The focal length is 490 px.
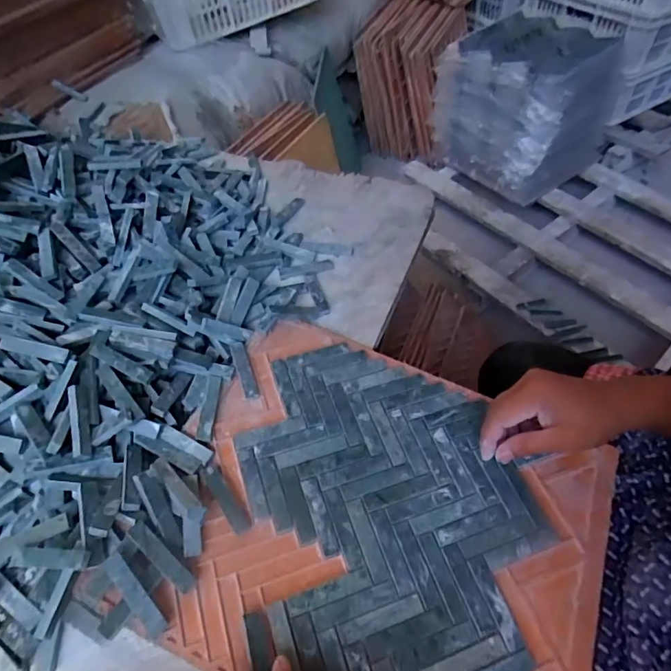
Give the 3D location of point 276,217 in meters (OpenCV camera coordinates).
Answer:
(-0.073, -0.145, 0.608)

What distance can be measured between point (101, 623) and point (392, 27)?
151.9 centimetres

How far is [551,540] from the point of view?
38.8cm

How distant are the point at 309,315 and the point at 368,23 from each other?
51.80 inches

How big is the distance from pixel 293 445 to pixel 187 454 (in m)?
0.089

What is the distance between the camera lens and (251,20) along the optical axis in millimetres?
1195

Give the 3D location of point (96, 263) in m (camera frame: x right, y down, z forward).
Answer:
(-0.250, -0.075, 0.521)

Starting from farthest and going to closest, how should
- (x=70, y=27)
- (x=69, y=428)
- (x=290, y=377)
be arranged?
1. (x=70, y=27)
2. (x=290, y=377)
3. (x=69, y=428)

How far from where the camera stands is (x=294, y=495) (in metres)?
0.399

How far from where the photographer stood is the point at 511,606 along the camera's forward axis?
1.190 feet

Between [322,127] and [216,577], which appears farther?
[322,127]

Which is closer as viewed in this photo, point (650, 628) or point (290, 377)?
point (650, 628)

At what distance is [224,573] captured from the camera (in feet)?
1.213

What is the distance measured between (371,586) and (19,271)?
434 millimetres

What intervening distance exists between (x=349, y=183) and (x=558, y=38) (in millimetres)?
781

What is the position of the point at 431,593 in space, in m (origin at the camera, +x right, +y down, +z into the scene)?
(0.071, 0.191, 0.362)

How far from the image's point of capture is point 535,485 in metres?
0.419

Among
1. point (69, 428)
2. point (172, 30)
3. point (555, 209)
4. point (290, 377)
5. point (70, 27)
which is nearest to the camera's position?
point (69, 428)

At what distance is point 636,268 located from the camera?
3.510 feet

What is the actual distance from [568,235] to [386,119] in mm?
658

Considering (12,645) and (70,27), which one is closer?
(12,645)

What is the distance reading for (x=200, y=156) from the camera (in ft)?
2.408

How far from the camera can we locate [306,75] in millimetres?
1250
